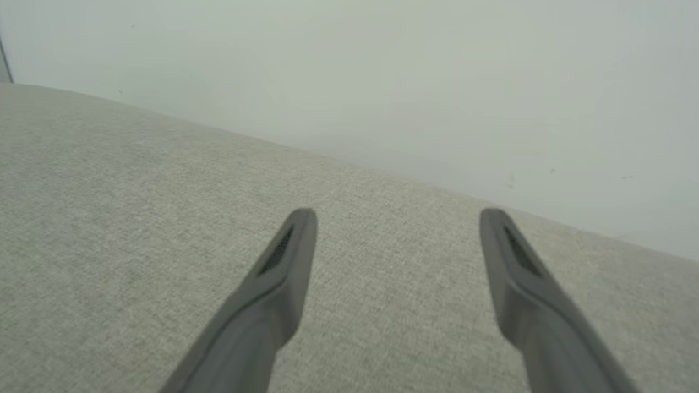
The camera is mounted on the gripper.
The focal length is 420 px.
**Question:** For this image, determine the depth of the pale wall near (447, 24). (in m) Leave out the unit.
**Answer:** 0.418

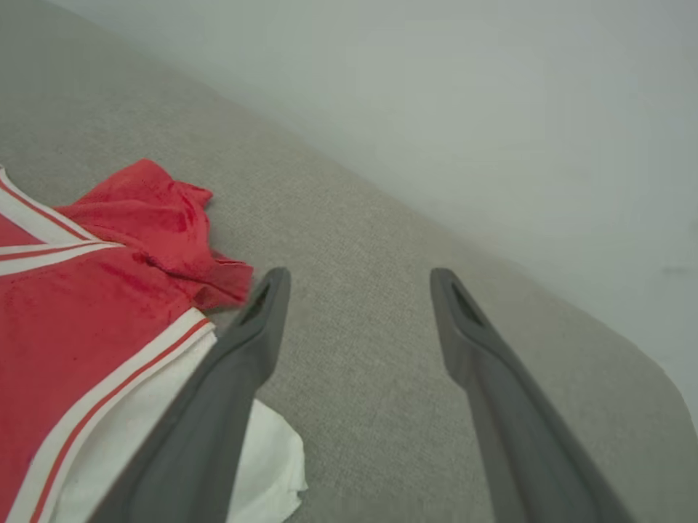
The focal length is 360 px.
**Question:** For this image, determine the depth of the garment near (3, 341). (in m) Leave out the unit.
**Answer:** 0.179

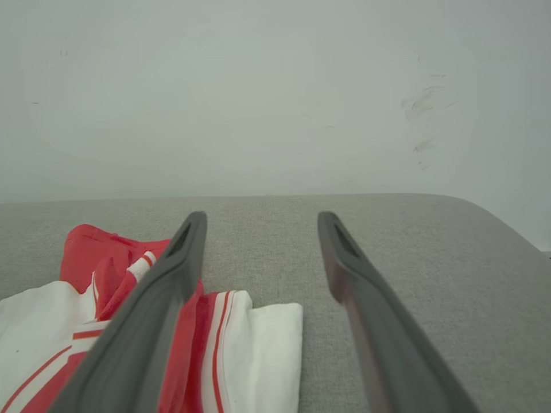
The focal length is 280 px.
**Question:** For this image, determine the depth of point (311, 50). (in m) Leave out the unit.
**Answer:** 0.539

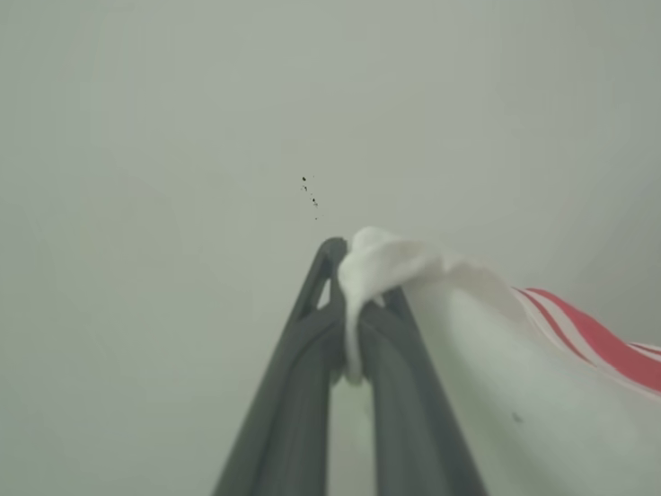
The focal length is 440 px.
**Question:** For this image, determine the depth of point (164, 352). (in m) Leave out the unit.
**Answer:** 0.502

